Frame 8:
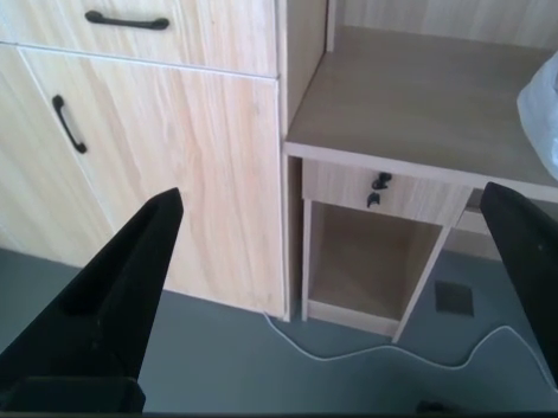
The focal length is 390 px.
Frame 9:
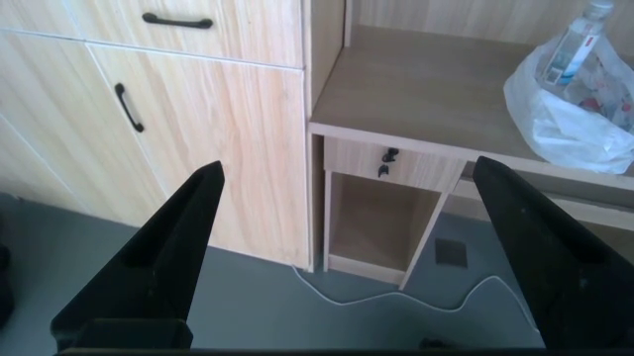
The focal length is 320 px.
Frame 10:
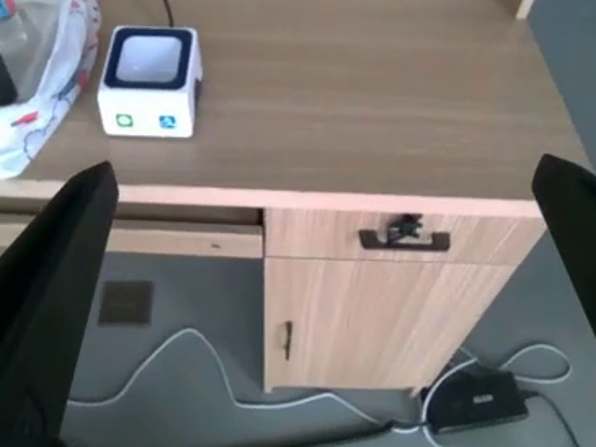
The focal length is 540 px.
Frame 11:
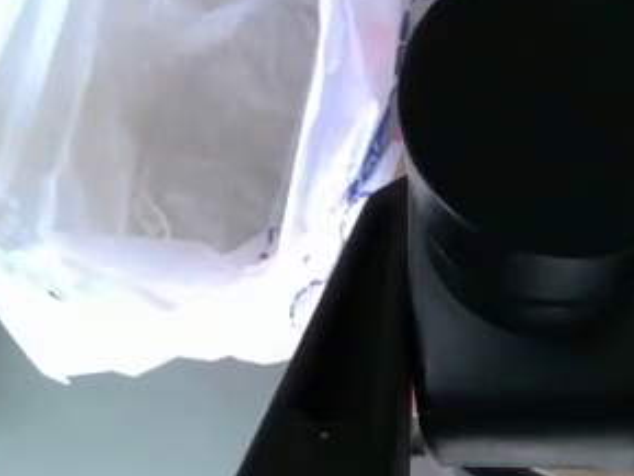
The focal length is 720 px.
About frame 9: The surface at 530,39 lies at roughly 75.5 centimetres from the camera.
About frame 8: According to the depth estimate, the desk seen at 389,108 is 63.8 centimetres from the camera.
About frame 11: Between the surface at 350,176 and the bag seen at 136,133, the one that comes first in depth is the surface at 350,176.
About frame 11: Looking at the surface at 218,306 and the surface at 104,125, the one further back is the surface at 104,125.
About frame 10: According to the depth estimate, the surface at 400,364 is 100.8 centimetres from the camera.
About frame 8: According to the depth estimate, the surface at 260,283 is 89.0 centimetres from the camera.
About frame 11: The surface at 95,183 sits 48.2 centimetres from the camera.
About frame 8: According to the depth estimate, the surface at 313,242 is 84.3 centimetres from the camera.
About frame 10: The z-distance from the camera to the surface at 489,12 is 76.3 centimetres.
